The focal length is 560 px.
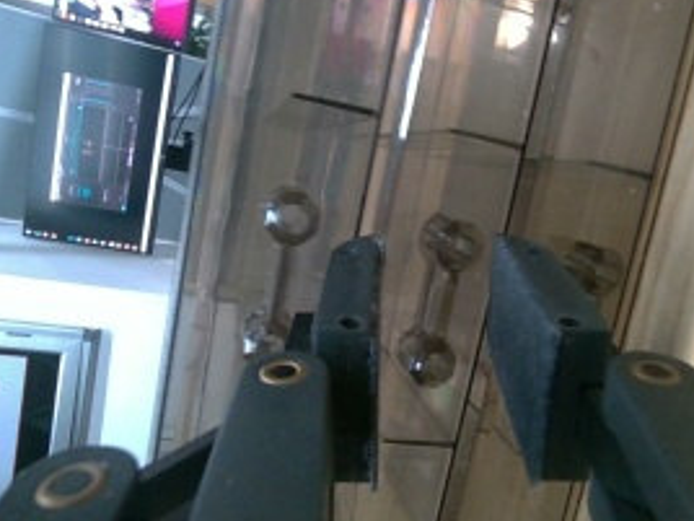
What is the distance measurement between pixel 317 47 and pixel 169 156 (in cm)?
183.8

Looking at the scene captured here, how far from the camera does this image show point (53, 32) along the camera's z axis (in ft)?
5.519

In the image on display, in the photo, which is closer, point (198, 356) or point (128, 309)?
point (198, 356)

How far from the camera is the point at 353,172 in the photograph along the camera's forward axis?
11.4 cm

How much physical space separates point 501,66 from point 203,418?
0.090 m

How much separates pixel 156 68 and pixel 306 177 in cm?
181.5

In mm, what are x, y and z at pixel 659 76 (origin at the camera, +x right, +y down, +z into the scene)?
(71, -42, 122)

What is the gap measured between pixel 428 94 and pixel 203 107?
0.147ft

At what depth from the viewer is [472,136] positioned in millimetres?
117

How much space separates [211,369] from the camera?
11.3 centimetres

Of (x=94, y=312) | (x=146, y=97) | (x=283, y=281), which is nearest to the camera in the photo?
(x=283, y=281)

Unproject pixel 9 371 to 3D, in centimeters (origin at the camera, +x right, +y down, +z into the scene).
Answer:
(-78.9, 26.1, 136.0)

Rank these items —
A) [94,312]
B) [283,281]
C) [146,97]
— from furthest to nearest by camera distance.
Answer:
[146,97] > [94,312] > [283,281]

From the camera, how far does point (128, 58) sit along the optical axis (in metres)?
1.718

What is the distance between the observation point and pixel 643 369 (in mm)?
68

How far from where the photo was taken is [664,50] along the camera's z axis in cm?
12.1

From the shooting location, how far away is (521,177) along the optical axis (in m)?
0.120

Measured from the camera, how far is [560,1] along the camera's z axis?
11.5 centimetres

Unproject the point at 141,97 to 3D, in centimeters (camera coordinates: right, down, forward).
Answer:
(-62.7, -50.1, 174.7)

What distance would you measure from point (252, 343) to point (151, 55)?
6.002ft

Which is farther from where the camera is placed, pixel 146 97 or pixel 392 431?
pixel 146 97

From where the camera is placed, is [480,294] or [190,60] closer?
[480,294]

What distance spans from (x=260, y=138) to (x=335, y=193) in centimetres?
1.8
